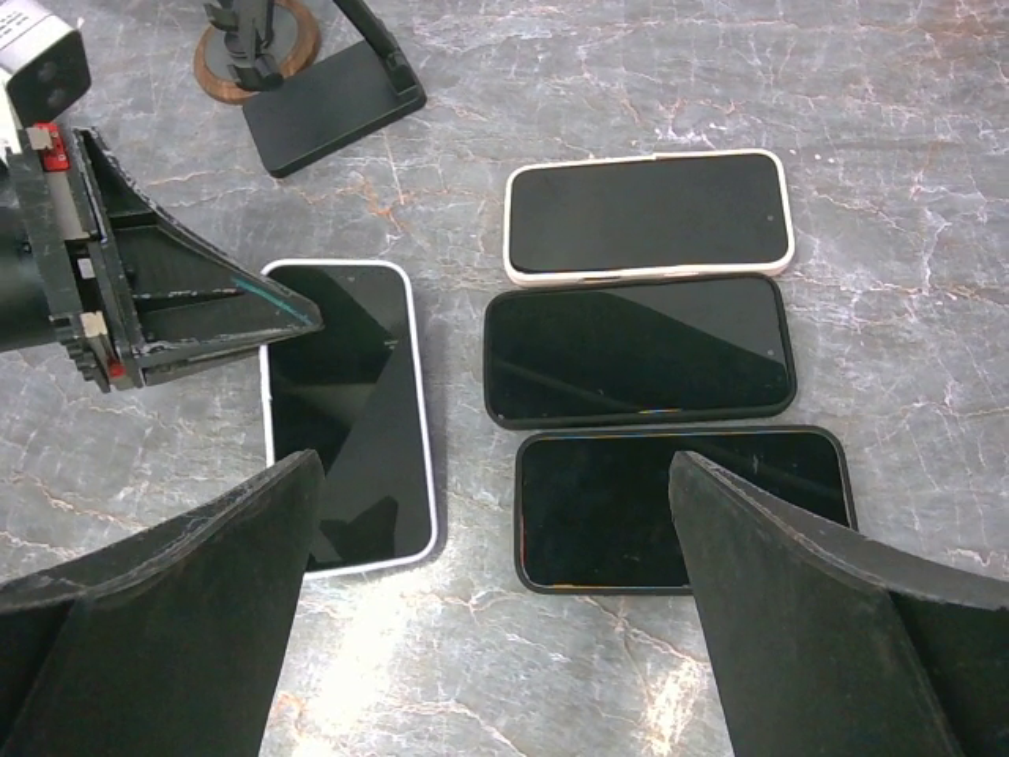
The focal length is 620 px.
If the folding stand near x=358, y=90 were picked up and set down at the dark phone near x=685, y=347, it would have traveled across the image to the right.
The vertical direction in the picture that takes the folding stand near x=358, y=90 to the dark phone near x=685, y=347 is down.
